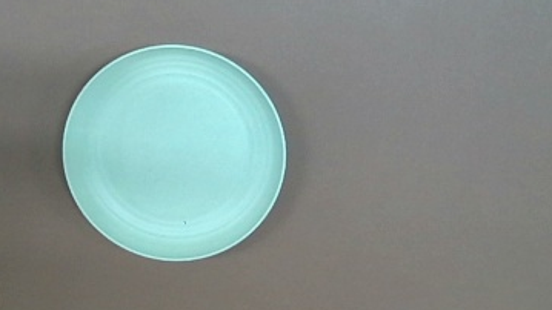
- i wonder if the plate at (176, 145) is wider than 50 cm
= nope
